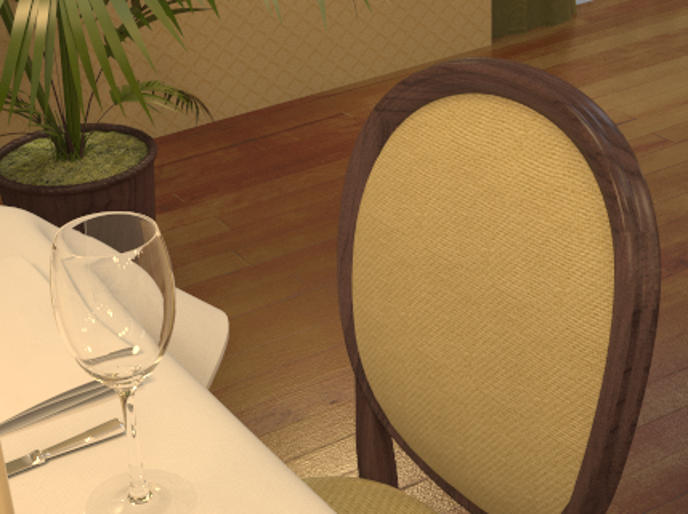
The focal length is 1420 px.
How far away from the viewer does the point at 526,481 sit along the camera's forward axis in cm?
134

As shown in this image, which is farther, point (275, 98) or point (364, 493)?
point (275, 98)

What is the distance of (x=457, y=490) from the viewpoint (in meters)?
1.49

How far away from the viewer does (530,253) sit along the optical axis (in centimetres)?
129

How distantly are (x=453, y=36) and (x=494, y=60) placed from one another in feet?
9.46

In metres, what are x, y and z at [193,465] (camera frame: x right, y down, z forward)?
(-0.12, 0.16, 1.12)

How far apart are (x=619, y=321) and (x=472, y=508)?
360 mm

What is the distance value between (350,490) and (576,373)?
1.25ft

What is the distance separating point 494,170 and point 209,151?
238cm

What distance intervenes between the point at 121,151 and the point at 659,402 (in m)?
1.19

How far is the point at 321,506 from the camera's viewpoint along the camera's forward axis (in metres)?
1.08

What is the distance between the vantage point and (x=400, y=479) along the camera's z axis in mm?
2363

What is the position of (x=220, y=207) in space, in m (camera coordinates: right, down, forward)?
(-0.29, -0.12, 3.34)

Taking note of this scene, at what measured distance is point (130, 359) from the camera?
977 millimetres

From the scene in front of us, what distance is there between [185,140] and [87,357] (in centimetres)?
279

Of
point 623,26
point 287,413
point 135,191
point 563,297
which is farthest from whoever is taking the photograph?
point 623,26

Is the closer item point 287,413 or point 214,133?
point 287,413

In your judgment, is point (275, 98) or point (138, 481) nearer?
point (138, 481)

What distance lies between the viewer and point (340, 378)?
2.65m

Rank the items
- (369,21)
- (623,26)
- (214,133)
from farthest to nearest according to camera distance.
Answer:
1. (623,26)
2. (369,21)
3. (214,133)

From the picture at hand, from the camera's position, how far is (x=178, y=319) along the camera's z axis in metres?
1.65

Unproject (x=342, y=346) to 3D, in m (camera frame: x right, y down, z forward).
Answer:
(0.00, 0.17, 2.75)

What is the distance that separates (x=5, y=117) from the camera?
138 inches
